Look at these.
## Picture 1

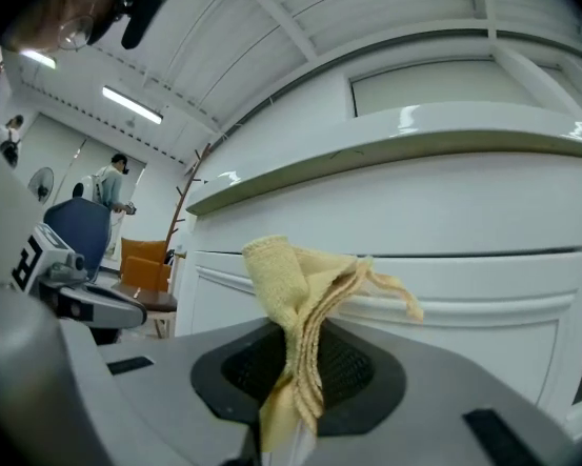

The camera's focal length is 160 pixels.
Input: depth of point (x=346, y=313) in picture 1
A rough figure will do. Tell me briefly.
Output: Approximately 12 cm.
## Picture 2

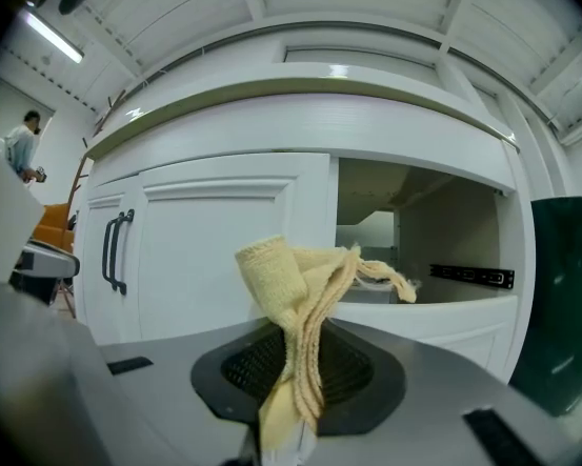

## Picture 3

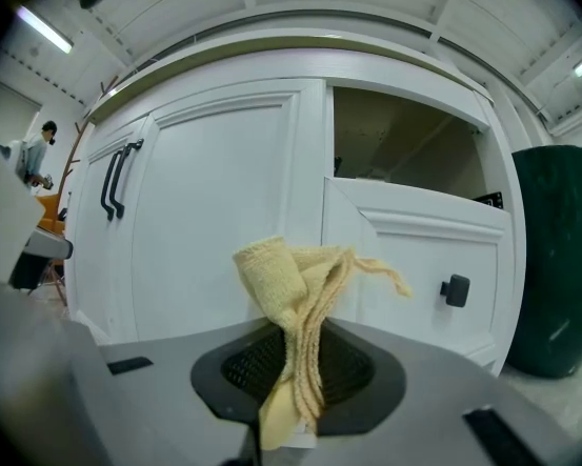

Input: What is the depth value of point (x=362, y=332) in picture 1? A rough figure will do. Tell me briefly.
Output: Roughly 7 cm.
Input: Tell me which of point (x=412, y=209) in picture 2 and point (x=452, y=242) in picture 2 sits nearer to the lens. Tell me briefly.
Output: Point (x=452, y=242) in picture 2 is closer.
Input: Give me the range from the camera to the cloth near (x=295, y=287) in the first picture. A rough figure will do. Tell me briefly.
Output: The cloth near (x=295, y=287) in the first picture sits about 9 cm away.
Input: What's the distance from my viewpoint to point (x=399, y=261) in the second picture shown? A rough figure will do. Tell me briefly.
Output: Maybe 50 cm.
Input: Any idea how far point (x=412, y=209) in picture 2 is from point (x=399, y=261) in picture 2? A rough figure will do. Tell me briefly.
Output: approx 20 cm
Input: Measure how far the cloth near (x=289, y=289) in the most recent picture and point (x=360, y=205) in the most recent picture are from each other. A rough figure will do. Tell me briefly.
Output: Best guess: 10 cm.
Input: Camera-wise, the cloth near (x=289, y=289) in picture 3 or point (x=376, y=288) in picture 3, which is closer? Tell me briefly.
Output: Should be the cloth near (x=289, y=289) in picture 3.
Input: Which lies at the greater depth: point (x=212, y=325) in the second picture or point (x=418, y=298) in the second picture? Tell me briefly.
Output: Point (x=418, y=298) in the second picture, it's more distant.
